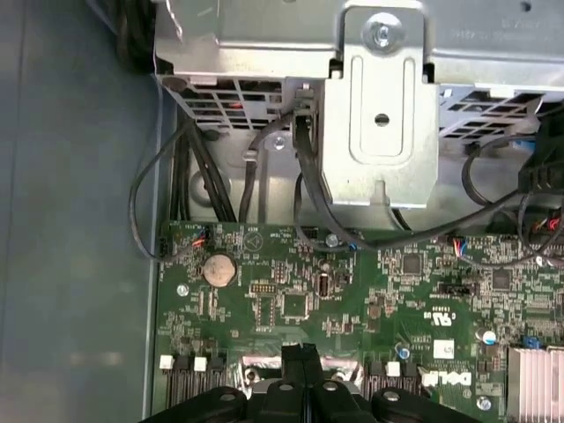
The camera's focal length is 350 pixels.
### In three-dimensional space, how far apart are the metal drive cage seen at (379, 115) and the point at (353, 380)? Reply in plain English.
Taking depth into account, the metal drive cage seen at (379, 115) and the point at (353, 380) are 0.163 meters apart.

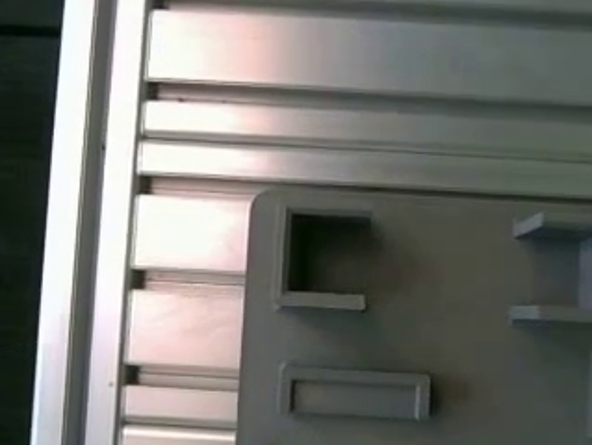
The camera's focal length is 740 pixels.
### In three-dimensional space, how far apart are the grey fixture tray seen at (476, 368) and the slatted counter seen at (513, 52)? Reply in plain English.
Taking depth into account, the grey fixture tray seen at (476, 368) and the slatted counter seen at (513, 52) are 0.133 meters apart.

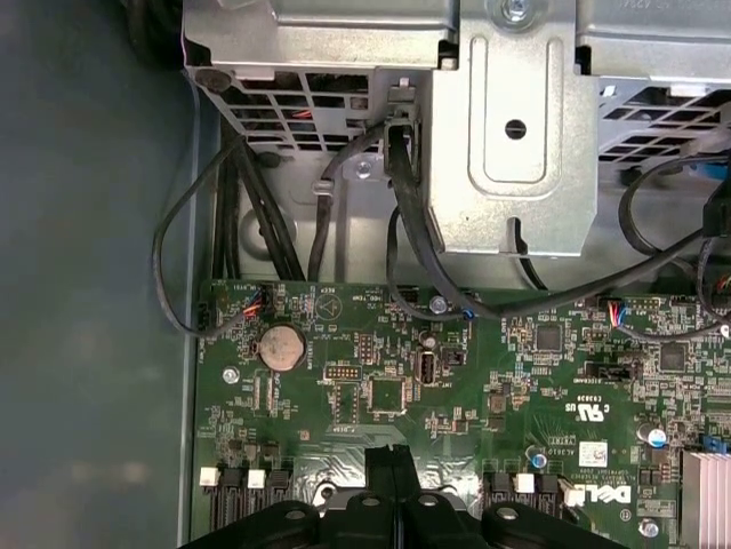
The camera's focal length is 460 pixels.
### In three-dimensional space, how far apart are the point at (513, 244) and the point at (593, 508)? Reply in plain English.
Taking depth into account, the point at (513, 244) and the point at (593, 508) are 0.154 meters apart.

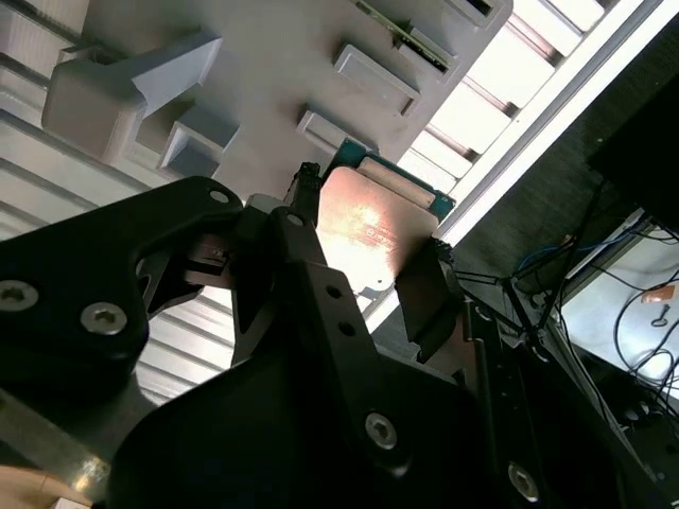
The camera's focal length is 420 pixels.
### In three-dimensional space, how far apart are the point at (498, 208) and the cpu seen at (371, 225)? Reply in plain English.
Taking depth into account, the point at (498, 208) and the cpu seen at (371, 225) are 1.223 meters apart.

